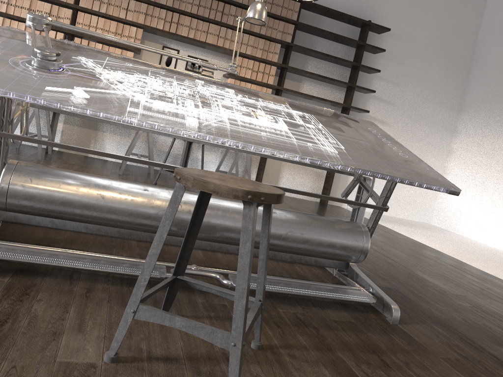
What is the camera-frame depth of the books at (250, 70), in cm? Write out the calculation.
Opposite edges: (251, 59), (247, 78)
Physical span across the line of sight ≈ 22.7 cm
Apparent span = √((251 - 247)² + (78 - 59)²) = 19 px
Focal length ≈ 440 px
Distance = focal length · physical span / apparent span = 440 · 22.7 / 19 = 525.7 cm
